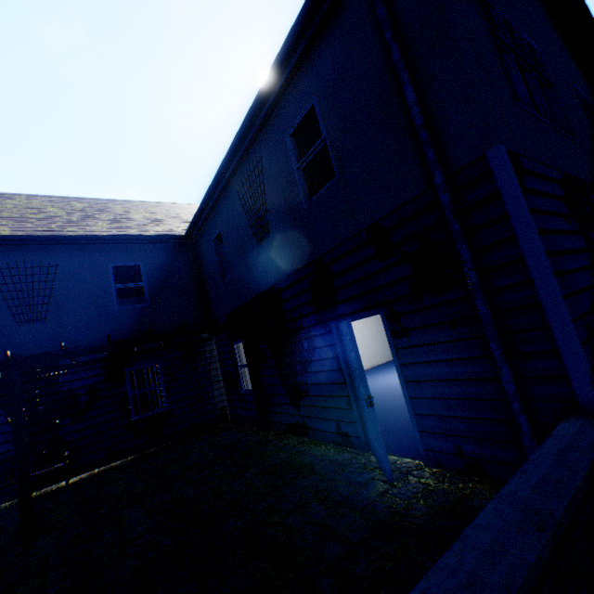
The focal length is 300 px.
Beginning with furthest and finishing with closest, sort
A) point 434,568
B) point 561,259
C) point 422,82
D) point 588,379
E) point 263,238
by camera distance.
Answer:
point 263,238 → point 422,82 → point 561,259 → point 588,379 → point 434,568

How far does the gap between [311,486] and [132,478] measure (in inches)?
190

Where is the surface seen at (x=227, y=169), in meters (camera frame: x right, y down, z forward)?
(-1.77, -3.26, 7.59)

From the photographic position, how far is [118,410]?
8.96 meters

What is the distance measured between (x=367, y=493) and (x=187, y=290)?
912 centimetres

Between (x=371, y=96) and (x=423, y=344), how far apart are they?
11.5 feet

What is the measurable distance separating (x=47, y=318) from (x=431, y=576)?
10695mm

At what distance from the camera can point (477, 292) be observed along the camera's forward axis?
126 inches

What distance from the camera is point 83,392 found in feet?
28.3

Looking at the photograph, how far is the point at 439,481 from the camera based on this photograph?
369 cm

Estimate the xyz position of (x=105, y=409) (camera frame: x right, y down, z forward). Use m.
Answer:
(-5.68, 3.34, 8.80)

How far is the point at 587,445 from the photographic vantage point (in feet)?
7.39

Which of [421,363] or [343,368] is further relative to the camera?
[343,368]

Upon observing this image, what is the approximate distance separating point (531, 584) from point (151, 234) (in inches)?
462

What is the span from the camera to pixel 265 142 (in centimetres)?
651

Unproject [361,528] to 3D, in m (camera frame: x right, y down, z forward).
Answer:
(0.69, 2.48, 3.18)

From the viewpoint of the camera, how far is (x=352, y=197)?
466 cm

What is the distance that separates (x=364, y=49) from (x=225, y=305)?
24.3 feet

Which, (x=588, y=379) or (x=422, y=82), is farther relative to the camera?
(x=422, y=82)

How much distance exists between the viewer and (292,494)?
4.26 m

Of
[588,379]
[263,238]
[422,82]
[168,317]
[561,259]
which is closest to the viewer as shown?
[588,379]

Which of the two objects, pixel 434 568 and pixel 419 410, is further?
pixel 419 410

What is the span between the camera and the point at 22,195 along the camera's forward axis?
13.1 m
